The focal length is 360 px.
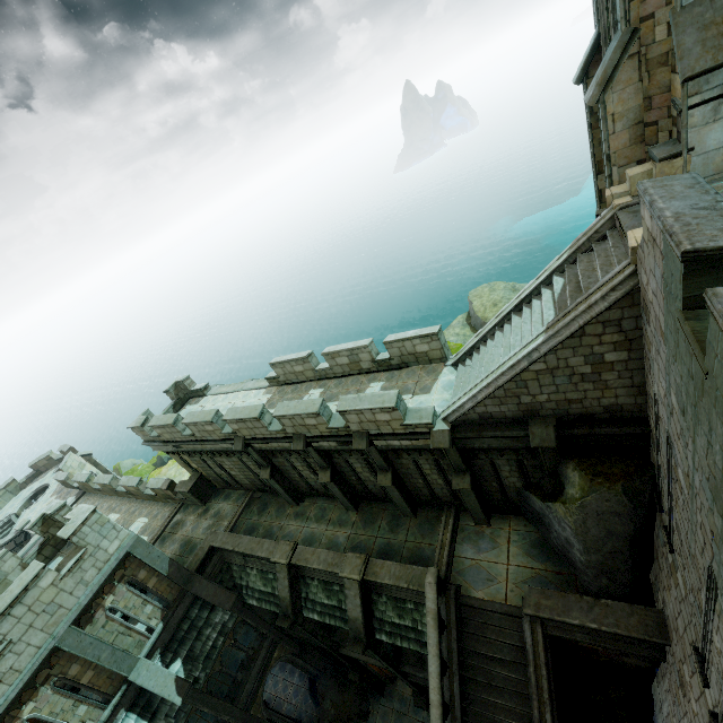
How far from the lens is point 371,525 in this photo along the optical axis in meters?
15.1

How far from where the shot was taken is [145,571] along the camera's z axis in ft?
49.3

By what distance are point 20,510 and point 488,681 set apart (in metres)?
41.6

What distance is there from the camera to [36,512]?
3023 centimetres

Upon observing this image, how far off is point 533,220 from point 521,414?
78323mm

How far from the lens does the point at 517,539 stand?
40.7ft

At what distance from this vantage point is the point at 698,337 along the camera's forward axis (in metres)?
3.88

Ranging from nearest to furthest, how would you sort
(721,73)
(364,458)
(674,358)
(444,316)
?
(674,358) → (721,73) → (364,458) → (444,316)

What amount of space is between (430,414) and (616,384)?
4.76 m

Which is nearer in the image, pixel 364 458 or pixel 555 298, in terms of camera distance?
pixel 555 298

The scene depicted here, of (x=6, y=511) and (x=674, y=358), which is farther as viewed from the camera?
(x=6, y=511)

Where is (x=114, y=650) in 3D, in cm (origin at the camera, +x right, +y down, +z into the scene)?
(-927, 1084, 1358)

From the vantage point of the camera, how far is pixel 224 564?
17.6 m

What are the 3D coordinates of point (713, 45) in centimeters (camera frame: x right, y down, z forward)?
(638, -573, 655)

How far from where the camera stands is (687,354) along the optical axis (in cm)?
422

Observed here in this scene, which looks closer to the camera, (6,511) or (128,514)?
(128,514)

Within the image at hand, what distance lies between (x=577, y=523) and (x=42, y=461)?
46372 millimetres

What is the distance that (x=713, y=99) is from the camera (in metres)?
7.04

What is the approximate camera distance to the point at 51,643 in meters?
12.1

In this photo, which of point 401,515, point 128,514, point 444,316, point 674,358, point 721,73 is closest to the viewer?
point 674,358

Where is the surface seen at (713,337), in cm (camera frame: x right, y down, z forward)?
(318, -22, 327)

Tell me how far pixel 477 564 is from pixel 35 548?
683 inches

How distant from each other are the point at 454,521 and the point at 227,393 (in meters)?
13.6
